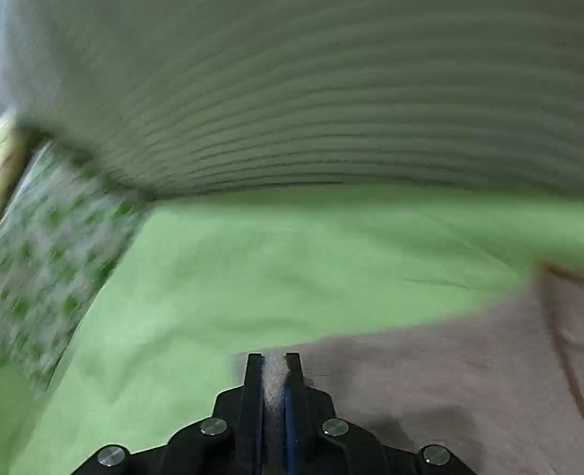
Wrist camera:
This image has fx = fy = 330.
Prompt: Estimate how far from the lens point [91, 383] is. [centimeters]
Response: About 24.7 cm.

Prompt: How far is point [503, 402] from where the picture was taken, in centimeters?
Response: I'd say 9.0 cm.

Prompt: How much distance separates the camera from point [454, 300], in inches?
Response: I'd estimate 4.8 in.

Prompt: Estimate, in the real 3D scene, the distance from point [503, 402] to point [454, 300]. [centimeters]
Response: ~4.6 cm

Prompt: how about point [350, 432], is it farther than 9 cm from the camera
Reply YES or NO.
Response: NO.

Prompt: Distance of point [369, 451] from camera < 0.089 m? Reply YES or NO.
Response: YES.

